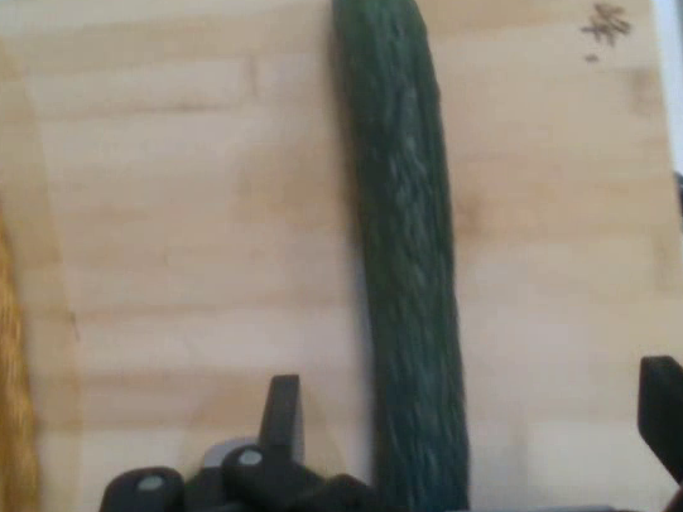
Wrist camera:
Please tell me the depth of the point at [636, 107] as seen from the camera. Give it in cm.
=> 32.5 cm
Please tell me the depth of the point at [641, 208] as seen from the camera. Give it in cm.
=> 31.7 cm
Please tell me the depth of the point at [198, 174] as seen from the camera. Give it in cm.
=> 33.7 cm
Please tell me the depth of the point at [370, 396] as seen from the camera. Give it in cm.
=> 31.2 cm
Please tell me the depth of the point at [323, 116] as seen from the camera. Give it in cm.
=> 33.5 cm
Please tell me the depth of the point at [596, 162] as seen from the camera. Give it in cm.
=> 32.1 cm
